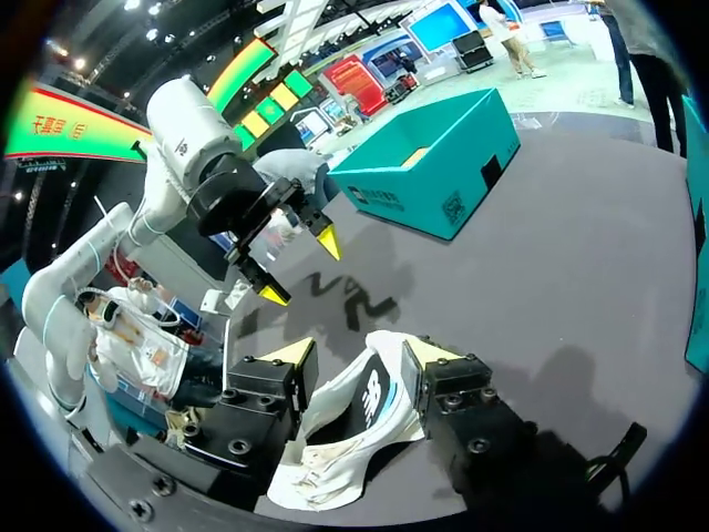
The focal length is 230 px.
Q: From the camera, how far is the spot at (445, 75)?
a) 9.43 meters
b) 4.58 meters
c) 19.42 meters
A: b
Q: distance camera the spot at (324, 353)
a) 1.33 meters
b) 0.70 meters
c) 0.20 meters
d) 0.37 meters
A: d
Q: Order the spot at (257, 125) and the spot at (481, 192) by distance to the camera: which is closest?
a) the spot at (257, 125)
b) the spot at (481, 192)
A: b
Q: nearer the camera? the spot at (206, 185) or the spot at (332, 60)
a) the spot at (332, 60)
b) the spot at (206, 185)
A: b
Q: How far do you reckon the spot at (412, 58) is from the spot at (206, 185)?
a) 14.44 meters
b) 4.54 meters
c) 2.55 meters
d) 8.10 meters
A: d
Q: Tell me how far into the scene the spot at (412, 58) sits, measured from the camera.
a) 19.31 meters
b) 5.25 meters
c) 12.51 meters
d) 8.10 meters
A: b
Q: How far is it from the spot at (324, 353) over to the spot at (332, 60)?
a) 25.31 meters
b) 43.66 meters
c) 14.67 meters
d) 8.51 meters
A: d
